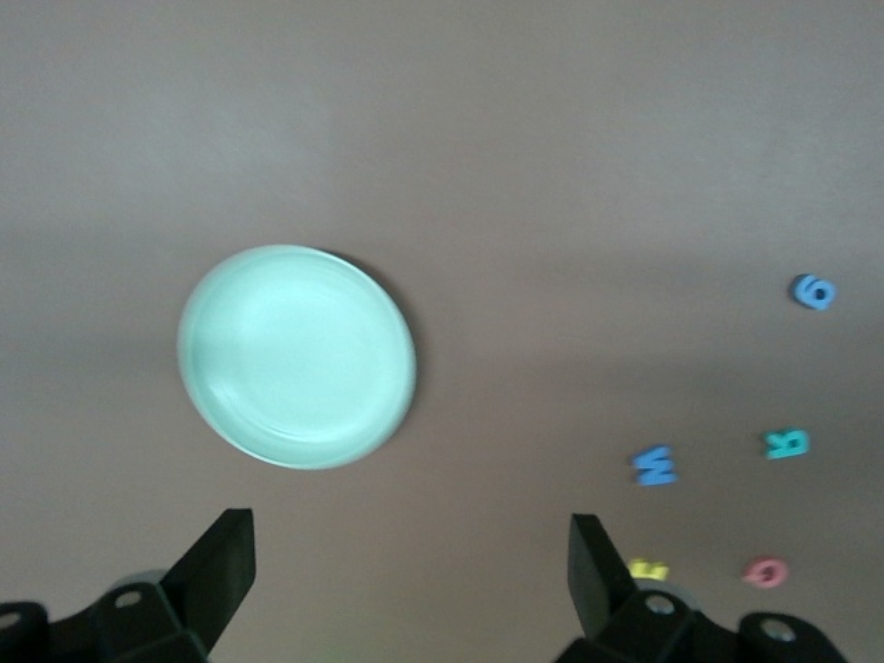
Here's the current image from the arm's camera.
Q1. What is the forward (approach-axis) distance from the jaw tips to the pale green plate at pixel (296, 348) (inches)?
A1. 12.5 inches

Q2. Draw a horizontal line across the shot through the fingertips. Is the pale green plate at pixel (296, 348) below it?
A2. no

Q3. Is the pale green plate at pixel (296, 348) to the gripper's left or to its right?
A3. left

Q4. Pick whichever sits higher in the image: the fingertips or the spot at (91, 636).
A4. the fingertips

